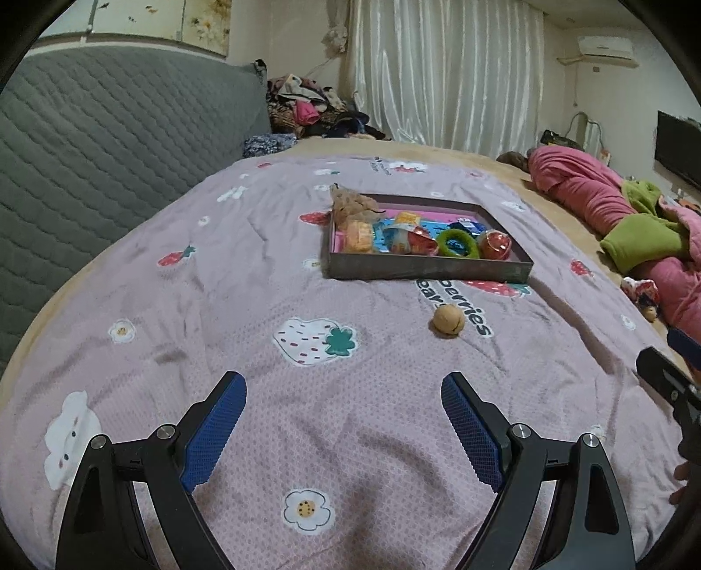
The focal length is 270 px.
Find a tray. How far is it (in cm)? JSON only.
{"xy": [430, 267], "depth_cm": 33.9}
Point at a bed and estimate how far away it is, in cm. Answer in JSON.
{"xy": [306, 394], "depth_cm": 20.1}
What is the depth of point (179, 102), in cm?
58.5
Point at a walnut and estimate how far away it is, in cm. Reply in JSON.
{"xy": [447, 320], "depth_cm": 25.2}
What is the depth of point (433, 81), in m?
1.872
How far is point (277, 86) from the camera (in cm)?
154.2
